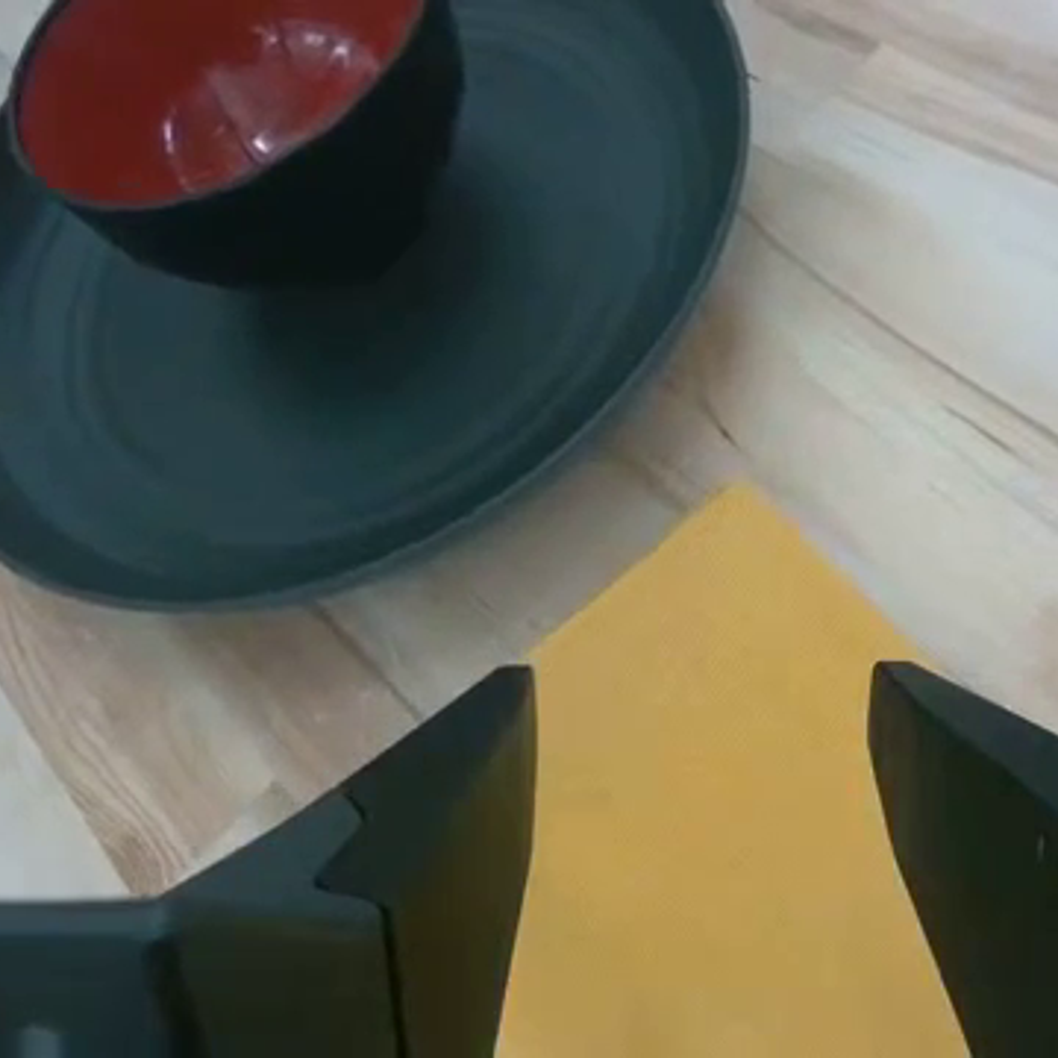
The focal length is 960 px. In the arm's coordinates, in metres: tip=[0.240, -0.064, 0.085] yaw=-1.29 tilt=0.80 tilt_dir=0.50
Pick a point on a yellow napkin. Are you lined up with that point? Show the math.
Yellow napkin: pixel (718, 927)
Where the gripper would land, going straight down: (763, 805)
Offset right in the picture: about -0.010 m
Offset up in the picture: about -0.023 m
Picture right, in the arm's axes = (cos(yaw), sin(yaw)) = (cos(-1.29), sin(-1.29)) = (0.277, -0.961)
Picture up, in the arm's axes = (-sin(yaw), cos(yaw)) = (0.961, 0.277)
Move = offset right * picture right + offset up * picture up = -0.010 * (0.277, -0.961) + (-0.023) * (0.961, 0.277) = (-0.025, 0.003) m
Target = tip + move = (0.240, -0.064) + (-0.025, 0.003) = (0.215, -0.061) m
Length of the move = sqrt((-0.025)^2 + 0.003^2) = 0.025 m
Lined up (within 0.02 m)? 0.025 >= 0.02, so no
